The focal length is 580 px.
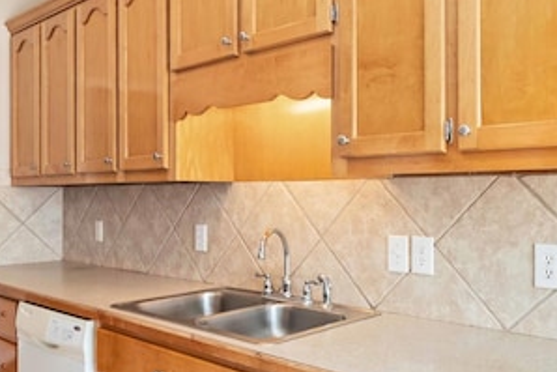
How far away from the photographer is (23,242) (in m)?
3.46

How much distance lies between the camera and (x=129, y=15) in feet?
8.38

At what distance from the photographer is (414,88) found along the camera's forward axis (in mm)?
1520

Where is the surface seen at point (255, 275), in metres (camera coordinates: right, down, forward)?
(-0.09, 0.38, 2.40)

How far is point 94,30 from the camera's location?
278 centimetres

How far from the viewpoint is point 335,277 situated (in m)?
2.07

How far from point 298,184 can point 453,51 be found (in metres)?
0.93

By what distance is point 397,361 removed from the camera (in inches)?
52.5

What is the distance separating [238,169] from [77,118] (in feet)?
2.98

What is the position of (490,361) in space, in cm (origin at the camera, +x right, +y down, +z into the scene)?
(51, 42, 133)

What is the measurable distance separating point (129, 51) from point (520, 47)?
1.70 meters

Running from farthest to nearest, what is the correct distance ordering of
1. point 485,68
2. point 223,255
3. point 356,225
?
1. point 223,255
2. point 356,225
3. point 485,68

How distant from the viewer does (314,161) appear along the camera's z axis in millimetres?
2219

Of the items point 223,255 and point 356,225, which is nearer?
point 356,225

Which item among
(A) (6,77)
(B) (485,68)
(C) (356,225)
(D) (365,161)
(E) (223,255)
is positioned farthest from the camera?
(A) (6,77)

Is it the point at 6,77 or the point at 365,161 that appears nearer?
the point at 365,161

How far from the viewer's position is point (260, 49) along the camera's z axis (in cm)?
193

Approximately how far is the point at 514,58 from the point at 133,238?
2264 millimetres

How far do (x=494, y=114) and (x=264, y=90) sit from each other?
0.80m

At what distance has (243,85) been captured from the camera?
2.00 m

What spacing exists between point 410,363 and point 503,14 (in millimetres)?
838

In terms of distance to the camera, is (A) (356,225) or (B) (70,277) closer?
(A) (356,225)

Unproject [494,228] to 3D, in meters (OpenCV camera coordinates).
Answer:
(0.63, 0.13, 1.66)
